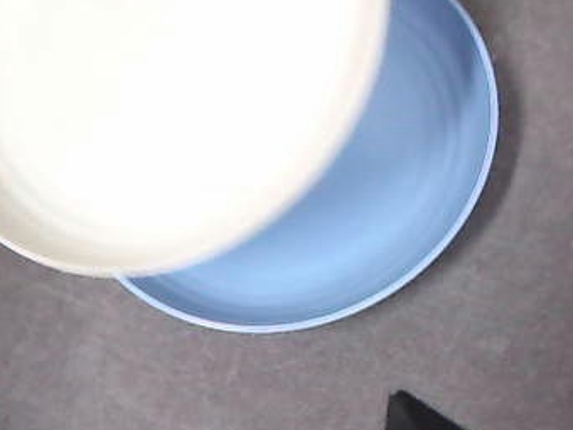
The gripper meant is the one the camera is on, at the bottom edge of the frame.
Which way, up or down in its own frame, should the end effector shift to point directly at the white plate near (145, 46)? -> up
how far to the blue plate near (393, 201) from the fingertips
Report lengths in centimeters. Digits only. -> 24.3
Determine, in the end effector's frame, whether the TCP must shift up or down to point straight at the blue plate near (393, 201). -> down
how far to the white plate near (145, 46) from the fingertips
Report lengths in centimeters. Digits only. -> 21.1
